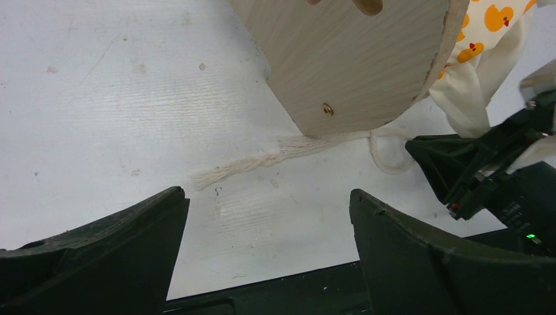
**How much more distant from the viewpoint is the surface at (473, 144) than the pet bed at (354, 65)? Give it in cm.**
about 6.7 centimetres

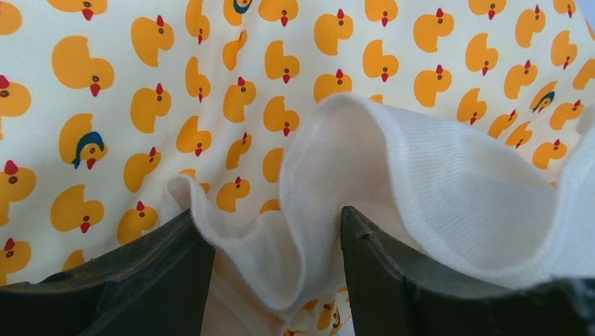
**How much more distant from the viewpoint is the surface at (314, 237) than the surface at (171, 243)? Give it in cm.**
about 3.8 centimetres

